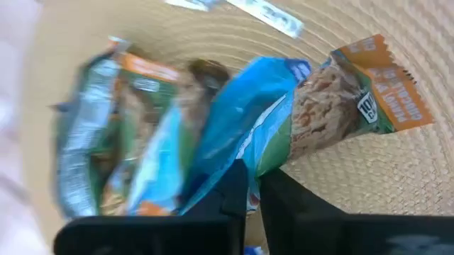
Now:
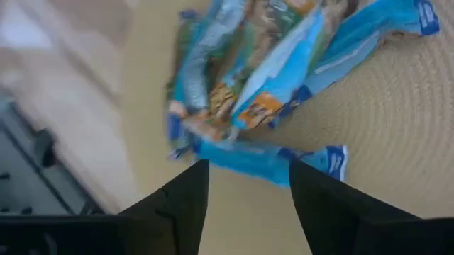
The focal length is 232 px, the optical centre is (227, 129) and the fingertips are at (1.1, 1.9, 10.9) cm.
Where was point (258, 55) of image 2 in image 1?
[141, 146]
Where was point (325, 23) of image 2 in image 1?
[182, 119]
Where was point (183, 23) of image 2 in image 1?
[61, 116]
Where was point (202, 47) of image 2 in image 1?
[72, 152]
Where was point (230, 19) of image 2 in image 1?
[96, 112]
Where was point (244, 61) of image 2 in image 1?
[126, 159]
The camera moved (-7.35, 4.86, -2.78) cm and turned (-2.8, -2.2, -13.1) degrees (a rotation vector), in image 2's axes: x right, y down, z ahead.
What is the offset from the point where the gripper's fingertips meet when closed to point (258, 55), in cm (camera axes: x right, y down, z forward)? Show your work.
In image 1: (141, 146)
Lens distortion: small
Corrected for the turn = (141, 146) rotated by (2.8, 2.2, 13.1) degrees = (151, 116)
Parallax in x = 151 - 258 = -107 px
Pixels from centre = 151 - 227 = -76 px
Depth = (focal length * move right - pixels from centre * move ahead) / parallax = (232 * (-7.35) - (-76) * (-2.78)) / (-107) = (-1705.2 - 211.28) / (-107) = -1916.48 / (-107) = 17.9 cm
Right of the camera = (x - centre x) * depth / focal length = (258 - 227) * 17.9 / 232 = 2.4 cm
Down from the camera = (y - centre y) * depth / focal length = (55 - 129) * 17.9 / 232 = -5.7 cm
From the fingertips = (right, down, depth) - fingertips = (2.4, -5.7, 17.9) - (1.1, 1.9, 10.9) = (1.3, -7.6, 7.0) cm
Between the fingers? no
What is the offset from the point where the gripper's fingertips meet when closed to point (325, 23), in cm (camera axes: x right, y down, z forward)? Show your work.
In image 1: (182, 119)
Lens distortion: small
Corrected for the turn = (182, 119) rotated by (2.8, 2.2, 13.1) degrees = (196, 99)
Parallax in x = 196 - 325 = -129 px
Pixels from centre = 196 - 227 = -31 px
Depth = (focal length * move right - pixels from centre * move ahead) / parallax = (232 * (-7.35) - (-31) * (-2.78)) / (-129) = (-1705.2 - 86.18) / (-129) = -1791.38 / (-129) = 13.9 cm
Right of the camera = (x - centre x) * depth / focal length = (325 - 227) * 13.9 / 232 = 5.9 cm
Down from the camera = (y - centre y) * depth / focal length = (23 - 129) * 13.9 / 232 = -6.4 cm
From the fingertips = (right, down, depth) - fingertips = (5.9, -6.4, 13.9) - (1.1, 1.9, 10.9) = (4.8, -8.3, 3.0) cm
Between the fingers? no
